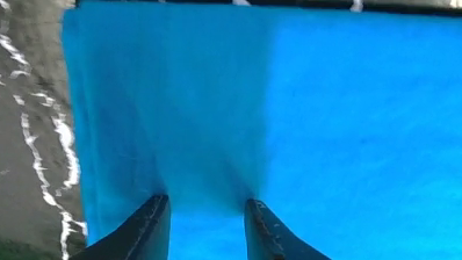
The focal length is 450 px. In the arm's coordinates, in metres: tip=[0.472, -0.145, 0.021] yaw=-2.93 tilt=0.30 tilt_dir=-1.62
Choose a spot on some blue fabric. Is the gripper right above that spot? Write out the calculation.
Blue fabric: pixel (412, 143)
Spot straight below the gripper: (205, 196)
Offset right in the picture ~ 0.066 m
Offset up in the picture ~ 0.021 m
Picture right, in the arm's axes = (cos(yaw), sin(yaw)) = (cos(-2.93), sin(-2.93)) = (-0.978, -0.210)
Picture up, in the arm's axes = (-sin(yaw), cos(yaw)) = (0.210, -0.978)
Move = offset right * picture right + offset up * picture up = 0.066 * (-0.978, -0.210) + 0.021 * (0.210, -0.978) = (-0.060, -0.034) m
Goal = tip + move = (0.472, -0.145) + (-0.060, -0.034) = (0.412, -0.179) m
Distance to move = sqrt((-0.060)**2 + (-0.034)**2) = 0.069 m
Lined up (within 0.02 m)? 0.069 >= 0.02, so no
